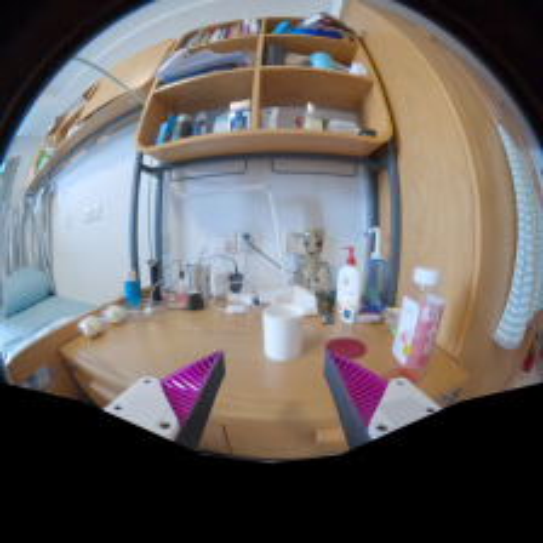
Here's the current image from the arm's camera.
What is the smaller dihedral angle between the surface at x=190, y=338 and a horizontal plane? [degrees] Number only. 0
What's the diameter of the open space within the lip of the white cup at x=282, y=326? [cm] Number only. 7.0
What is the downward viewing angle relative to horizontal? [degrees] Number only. 10
